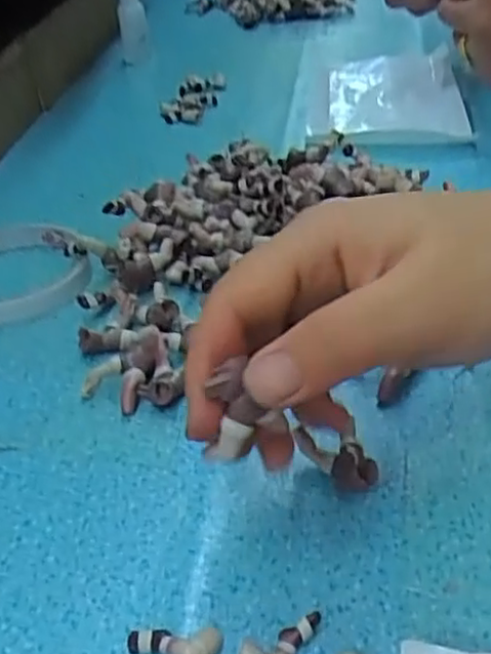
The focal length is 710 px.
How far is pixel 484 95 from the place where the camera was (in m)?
0.56

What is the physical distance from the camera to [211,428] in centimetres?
20.3

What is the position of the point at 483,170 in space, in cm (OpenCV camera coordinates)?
(15.7, -10.2, 48.0)

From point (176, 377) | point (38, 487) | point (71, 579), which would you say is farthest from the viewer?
point (176, 377)

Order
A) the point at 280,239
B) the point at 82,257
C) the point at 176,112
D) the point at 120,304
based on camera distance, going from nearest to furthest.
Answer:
the point at 280,239 < the point at 120,304 < the point at 82,257 < the point at 176,112

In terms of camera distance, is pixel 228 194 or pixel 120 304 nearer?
pixel 120 304

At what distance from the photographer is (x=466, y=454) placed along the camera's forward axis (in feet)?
0.91

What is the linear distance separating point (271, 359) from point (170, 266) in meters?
0.20

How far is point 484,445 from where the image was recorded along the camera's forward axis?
0.921 ft

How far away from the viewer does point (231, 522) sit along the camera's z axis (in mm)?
260

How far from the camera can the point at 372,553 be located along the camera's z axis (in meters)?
0.24

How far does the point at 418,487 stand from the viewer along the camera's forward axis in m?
0.27

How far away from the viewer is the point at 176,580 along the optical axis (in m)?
0.24

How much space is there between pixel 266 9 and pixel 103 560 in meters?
0.73

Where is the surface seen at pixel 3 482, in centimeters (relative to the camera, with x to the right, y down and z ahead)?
(-9.8, 6.3, 28.6)

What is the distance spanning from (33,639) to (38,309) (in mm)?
192

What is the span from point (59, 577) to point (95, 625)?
2.5cm

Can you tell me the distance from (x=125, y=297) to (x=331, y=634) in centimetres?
20.3

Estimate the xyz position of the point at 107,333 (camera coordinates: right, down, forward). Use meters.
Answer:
(-0.067, 0.004, 0.349)

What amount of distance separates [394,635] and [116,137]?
0.47 meters

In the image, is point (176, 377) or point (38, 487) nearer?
point (38, 487)

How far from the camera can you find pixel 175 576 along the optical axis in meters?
0.24

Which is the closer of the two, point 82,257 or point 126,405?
point 126,405
